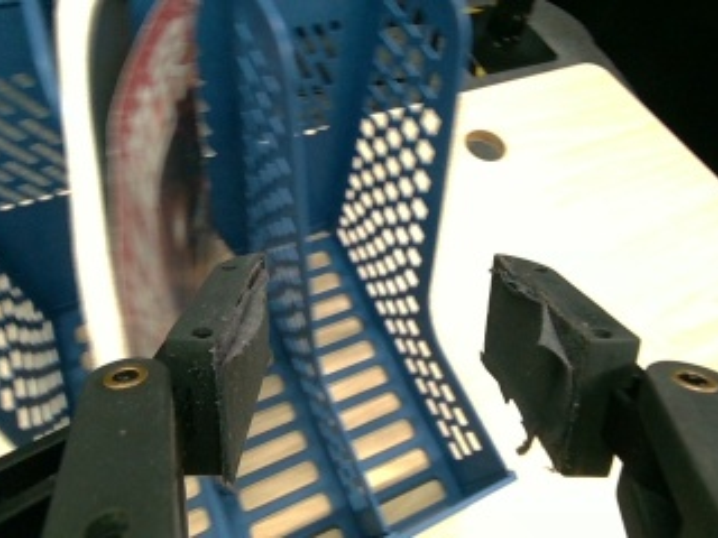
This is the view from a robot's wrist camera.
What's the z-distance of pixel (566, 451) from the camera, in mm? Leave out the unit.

81

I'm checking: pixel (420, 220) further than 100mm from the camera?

yes

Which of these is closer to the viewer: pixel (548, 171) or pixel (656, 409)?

pixel (656, 409)

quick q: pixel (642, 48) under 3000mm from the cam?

yes

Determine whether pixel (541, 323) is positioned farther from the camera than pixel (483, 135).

no

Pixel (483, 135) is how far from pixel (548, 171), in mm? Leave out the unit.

84

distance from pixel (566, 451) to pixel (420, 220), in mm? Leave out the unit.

233

